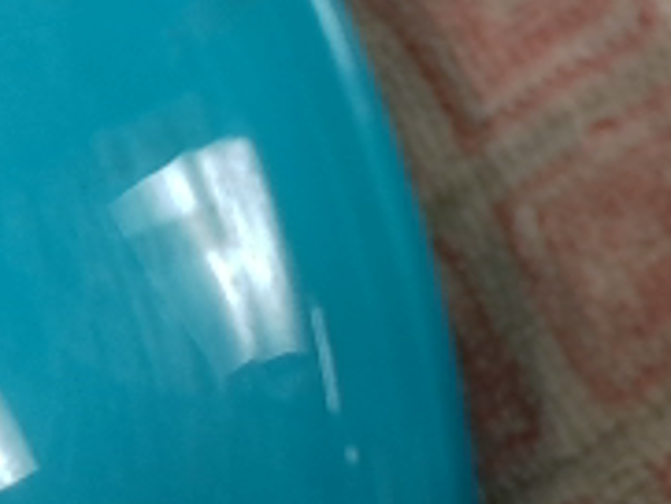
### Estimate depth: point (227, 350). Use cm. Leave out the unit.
8.9

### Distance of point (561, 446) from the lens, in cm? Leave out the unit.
8.5

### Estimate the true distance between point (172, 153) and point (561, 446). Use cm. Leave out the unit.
3.7

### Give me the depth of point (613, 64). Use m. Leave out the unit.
0.078

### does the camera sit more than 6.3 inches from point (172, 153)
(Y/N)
N.

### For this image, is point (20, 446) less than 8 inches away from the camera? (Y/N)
Y.

